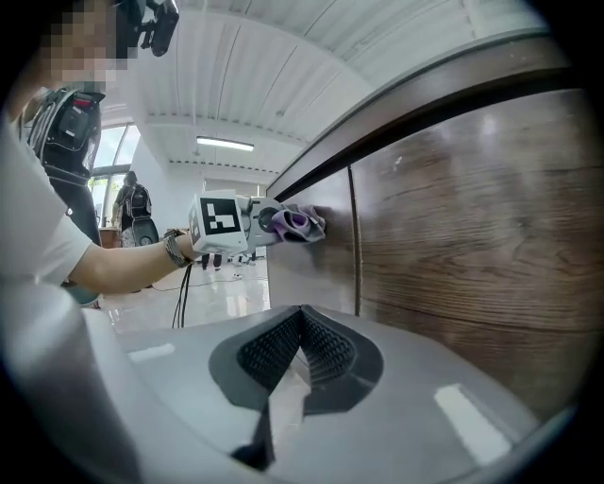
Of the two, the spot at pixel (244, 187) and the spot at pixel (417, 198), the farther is the spot at pixel (244, 187).
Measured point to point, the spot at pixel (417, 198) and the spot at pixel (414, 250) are 5.7 cm apart.
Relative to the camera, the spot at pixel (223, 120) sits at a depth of 210.0 cm.
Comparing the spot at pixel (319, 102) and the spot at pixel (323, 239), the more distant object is the spot at pixel (319, 102).
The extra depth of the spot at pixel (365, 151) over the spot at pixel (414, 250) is 5.2 cm.
